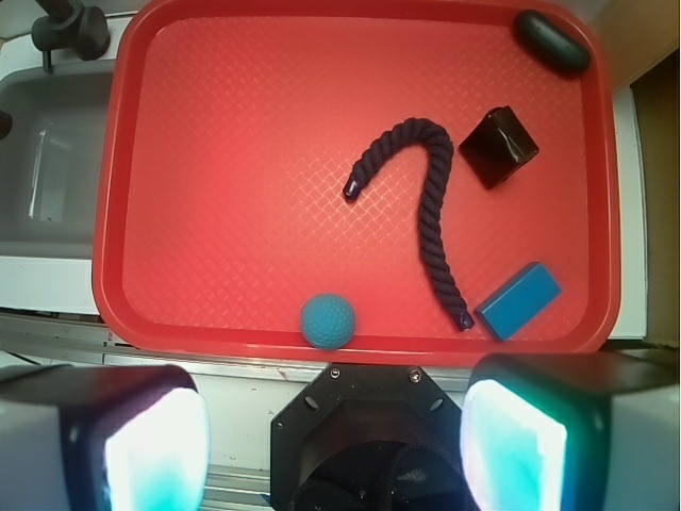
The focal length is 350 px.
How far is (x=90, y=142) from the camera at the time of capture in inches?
12.17

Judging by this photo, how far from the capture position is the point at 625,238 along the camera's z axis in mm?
283

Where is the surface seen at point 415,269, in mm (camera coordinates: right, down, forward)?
(73, 7, 279)

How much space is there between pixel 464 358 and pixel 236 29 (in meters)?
0.332

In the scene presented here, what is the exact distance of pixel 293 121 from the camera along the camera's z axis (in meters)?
0.291

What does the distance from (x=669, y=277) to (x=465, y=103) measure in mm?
224

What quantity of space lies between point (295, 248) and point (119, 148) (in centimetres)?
16.8

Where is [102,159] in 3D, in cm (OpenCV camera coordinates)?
(-18.1, -8.3, 27.8)

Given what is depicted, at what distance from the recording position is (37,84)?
310 millimetres

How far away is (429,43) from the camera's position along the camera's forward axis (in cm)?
29.4

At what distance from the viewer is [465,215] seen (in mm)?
280

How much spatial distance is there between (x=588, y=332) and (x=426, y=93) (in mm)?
235

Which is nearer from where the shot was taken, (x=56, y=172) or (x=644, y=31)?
(x=644, y=31)

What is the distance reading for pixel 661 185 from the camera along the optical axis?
26.9cm

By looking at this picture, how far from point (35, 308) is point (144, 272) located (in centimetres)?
11.9

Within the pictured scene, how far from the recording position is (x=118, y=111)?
280 mm

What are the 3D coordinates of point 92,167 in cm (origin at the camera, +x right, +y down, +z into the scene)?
(-21.1, -8.5, 30.8)

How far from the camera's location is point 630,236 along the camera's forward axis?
0.927 ft

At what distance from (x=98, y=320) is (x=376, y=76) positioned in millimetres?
319

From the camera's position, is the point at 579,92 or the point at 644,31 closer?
the point at 644,31
